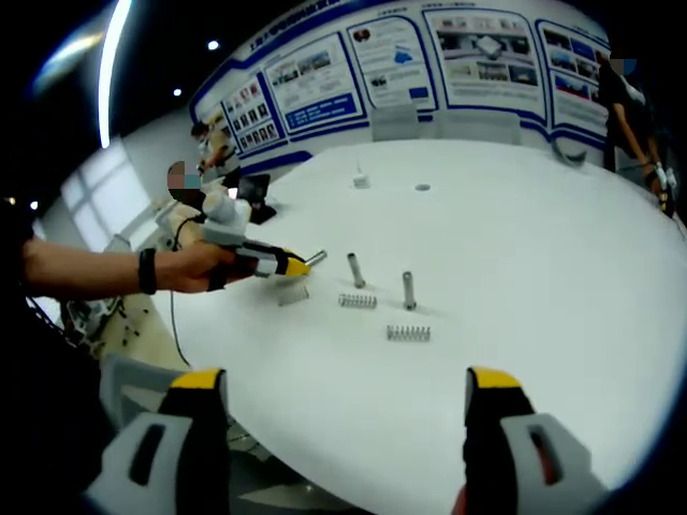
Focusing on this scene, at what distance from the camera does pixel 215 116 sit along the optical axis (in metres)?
2.78

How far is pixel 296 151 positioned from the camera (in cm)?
270.8

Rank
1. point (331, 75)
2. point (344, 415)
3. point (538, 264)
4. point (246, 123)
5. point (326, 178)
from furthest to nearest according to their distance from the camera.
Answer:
point (246, 123)
point (331, 75)
point (326, 178)
point (538, 264)
point (344, 415)

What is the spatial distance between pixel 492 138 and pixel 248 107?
10.415 feet

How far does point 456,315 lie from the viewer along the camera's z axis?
251 mm

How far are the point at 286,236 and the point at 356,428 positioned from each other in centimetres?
42.9

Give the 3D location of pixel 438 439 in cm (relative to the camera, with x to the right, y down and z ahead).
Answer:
(8.6, 16.4, 15.3)

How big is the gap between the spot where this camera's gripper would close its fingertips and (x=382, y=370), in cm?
12.0

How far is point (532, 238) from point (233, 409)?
53.6 centimetres

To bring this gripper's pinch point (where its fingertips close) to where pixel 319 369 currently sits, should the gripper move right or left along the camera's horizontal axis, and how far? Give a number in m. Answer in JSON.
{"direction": "left", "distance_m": 0.037}

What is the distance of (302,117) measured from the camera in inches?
89.50

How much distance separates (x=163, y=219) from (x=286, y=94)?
2173mm

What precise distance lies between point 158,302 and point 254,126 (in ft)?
10.36

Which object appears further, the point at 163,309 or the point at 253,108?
the point at 253,108

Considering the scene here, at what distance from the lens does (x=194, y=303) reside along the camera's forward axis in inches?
16.51

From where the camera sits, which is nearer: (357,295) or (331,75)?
(357,295)

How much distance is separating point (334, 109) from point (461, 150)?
1.93 m

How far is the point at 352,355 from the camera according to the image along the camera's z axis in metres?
0.25

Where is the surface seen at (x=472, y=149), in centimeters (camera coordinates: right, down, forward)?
(49.0, -45.4, 69.6)

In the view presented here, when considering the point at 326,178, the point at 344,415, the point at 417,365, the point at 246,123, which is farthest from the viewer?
the point at 246,123

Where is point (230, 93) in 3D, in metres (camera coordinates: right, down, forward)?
(-1.777, -2.620, 2.336)

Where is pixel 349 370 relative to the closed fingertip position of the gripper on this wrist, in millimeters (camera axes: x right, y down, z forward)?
(-1, 58, 113)

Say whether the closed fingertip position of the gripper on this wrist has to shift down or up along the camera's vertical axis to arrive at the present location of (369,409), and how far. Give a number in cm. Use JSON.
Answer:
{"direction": "down", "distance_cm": 8.5}

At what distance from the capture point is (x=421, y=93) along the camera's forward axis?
5.013ft

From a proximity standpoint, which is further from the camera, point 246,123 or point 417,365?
point 246,123

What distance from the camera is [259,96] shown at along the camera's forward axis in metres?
2.23

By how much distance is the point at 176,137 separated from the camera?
2932mm
